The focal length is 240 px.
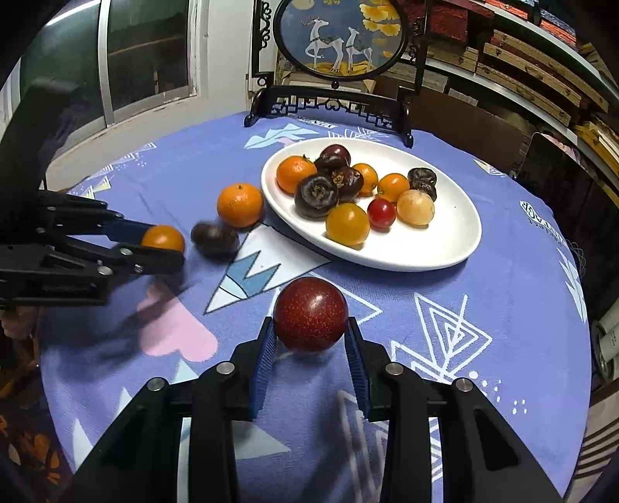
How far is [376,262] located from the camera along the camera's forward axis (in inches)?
6.50

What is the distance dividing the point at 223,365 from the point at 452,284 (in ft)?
0.67

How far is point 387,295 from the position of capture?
0.607ft

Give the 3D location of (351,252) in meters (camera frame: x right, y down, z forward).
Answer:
(0.028, -0.007, 0.167)

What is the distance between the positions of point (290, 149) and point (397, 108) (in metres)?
0.37

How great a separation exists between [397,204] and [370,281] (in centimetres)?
10.2

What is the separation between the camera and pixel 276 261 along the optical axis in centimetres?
20.2

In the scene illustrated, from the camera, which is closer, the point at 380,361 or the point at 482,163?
the point at 380,361

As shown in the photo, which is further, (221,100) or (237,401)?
(221,100)

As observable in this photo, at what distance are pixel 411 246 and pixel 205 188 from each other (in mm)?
254

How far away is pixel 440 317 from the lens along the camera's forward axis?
172 millimetres

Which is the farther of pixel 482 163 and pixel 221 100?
pixel 221 100

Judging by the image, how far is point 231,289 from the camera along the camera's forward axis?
0.585 feet

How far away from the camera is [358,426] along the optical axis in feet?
0.38

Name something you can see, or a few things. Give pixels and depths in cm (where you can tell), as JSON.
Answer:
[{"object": "dark red plum", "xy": [310, 314], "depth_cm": 10.3}, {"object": "round painted panel", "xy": [341, 35]}]

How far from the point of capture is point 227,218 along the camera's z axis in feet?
0.69

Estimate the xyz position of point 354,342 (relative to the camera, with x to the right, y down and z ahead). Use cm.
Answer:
(1.8, 3.3, 9.3)

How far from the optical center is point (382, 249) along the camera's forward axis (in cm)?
21.3
